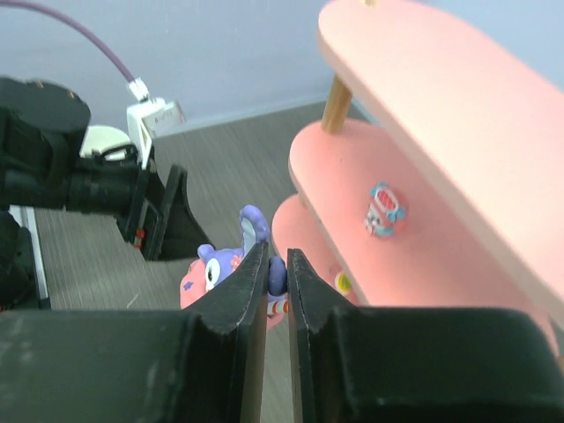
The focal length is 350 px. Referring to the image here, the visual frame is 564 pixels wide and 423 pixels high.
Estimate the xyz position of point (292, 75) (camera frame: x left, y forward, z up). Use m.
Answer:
(-0.021, 0.829, 0.327)

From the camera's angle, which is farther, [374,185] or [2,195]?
[374,185]

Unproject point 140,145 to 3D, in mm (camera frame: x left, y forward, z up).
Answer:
(141, 339, 64)

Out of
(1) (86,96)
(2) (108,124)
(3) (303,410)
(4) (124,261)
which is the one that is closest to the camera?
(3) (303,410)

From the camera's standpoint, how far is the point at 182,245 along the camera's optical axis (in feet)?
1.229

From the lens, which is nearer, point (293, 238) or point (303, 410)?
point (303, 410)

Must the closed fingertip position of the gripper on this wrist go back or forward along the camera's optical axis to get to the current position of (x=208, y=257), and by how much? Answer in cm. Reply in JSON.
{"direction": "forward", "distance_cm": 3.1}

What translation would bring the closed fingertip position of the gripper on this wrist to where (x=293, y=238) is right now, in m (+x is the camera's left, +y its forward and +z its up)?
(-0.020, 0.409, -0.026)

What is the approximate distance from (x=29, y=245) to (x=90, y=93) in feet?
0.991

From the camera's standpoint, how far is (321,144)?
45.8cm

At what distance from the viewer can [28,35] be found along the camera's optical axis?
528 millimetres

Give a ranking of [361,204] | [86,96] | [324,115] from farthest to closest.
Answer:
1. [86,96]
2. [324,115]
3. [361,204]

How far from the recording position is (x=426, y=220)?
0.403 metres

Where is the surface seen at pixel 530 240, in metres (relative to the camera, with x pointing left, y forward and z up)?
(-0.140, 0.194, -0.016)

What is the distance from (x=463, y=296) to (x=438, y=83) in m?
0.212

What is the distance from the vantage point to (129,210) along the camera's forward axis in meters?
0.348

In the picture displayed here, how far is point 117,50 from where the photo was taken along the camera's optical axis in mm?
603

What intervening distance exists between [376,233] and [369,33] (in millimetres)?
201

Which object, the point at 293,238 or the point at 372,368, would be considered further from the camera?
the point at 293,238

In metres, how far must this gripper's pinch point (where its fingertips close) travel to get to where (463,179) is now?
0.138

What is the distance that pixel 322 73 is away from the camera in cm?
87.2

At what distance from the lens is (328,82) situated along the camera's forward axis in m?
0.903

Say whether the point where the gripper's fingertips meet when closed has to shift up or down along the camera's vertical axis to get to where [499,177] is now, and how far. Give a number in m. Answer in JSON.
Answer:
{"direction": "up", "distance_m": 0.040}

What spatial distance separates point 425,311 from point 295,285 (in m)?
0.064

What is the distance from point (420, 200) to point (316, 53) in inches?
21.16

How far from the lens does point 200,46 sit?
0.667m

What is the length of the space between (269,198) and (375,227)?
0.293 m
